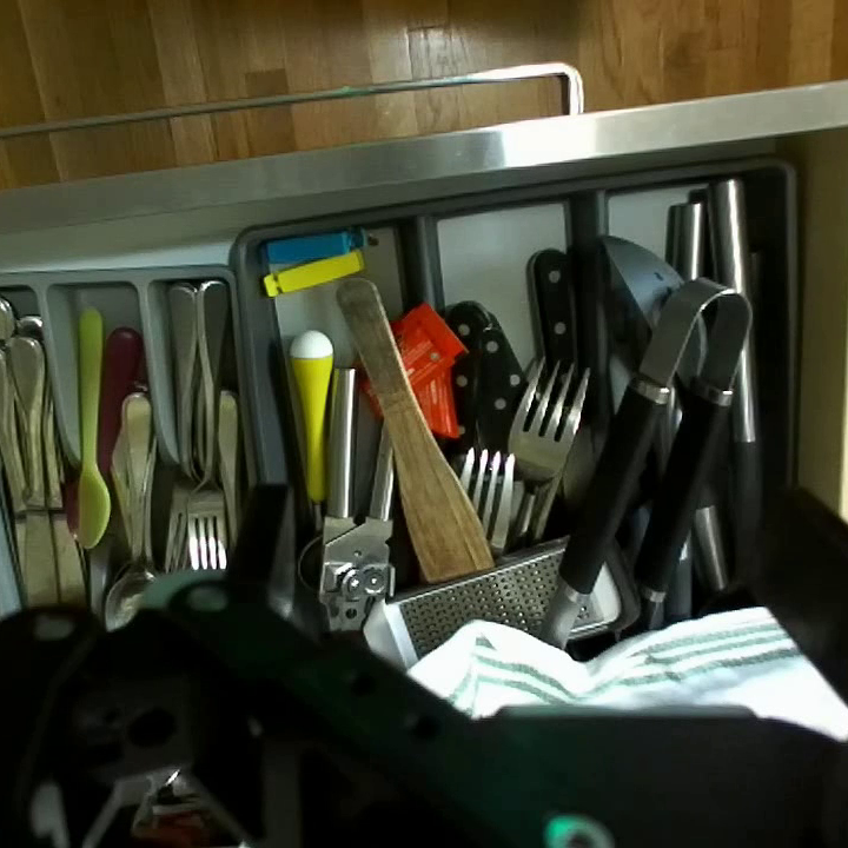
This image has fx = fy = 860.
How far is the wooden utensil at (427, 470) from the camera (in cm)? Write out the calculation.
Real span ≈ 19.8 cm
Opposite edges: (370, 282), (459, 575)
Apparent span = √((459 - 370)² + (575 - 282)²) = 306 px
Distance = focal length × real span / apparent span = 860 × 19.8 / 306 = 55.6 cm
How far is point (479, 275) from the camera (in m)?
0.55
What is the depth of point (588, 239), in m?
0.54
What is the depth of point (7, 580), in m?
0.60
